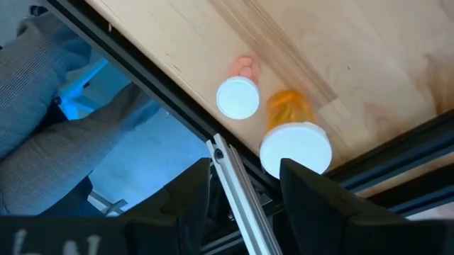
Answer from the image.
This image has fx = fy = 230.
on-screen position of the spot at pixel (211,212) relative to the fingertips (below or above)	below
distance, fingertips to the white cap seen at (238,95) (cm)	5
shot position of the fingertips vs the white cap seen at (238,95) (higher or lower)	lower
